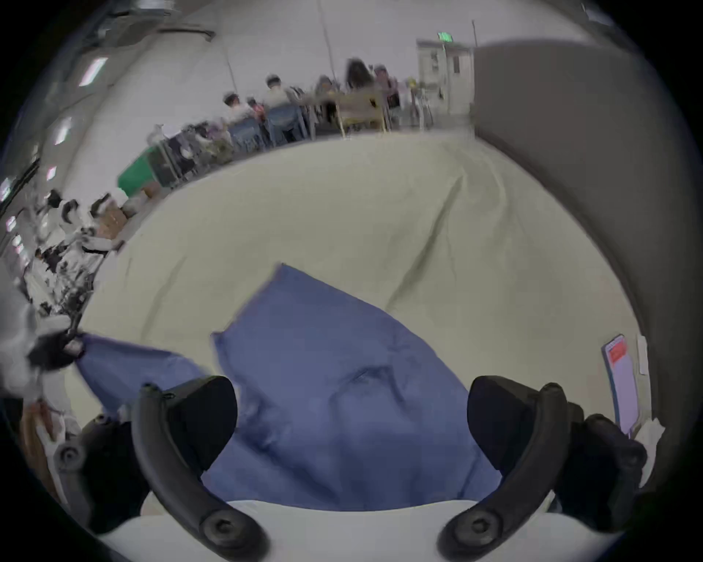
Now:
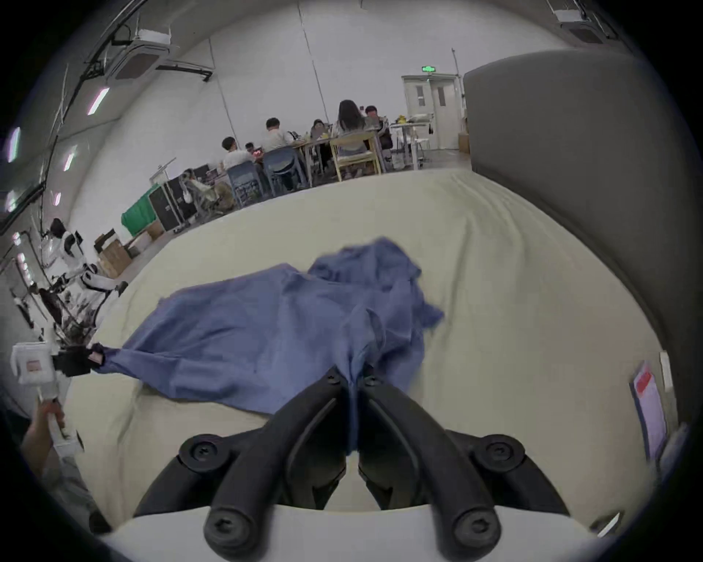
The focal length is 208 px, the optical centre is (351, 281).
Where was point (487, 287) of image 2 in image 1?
[469, 234]
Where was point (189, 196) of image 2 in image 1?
[189, 151]
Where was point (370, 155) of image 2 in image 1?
[376, 115]
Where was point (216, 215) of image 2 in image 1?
[215, 169]
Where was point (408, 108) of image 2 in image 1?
[420, 72]
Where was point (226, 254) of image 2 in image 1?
[228, 201]
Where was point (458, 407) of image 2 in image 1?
[433, 328]
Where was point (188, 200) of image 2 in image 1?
[187, 155]
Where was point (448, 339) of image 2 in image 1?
[428, 271]
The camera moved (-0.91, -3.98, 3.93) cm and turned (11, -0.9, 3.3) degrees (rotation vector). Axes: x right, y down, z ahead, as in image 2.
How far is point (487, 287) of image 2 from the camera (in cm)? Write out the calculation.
Match in image 1: (469, 234)
Lens distortion: too large to triangulate
Estimated depth ≈ 28.4 cm
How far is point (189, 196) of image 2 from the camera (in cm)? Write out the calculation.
Match in image 1: (189, 151)
Lens distortion: too large to triangulate
Estimated depth ≈ 277.1 cm
